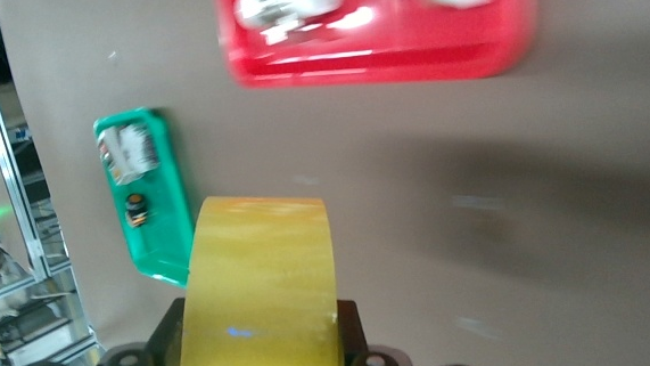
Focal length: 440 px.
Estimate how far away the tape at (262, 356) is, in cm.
14.2
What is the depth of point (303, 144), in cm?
52.1
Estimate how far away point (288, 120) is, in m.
0.53
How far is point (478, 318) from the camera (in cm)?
42.2
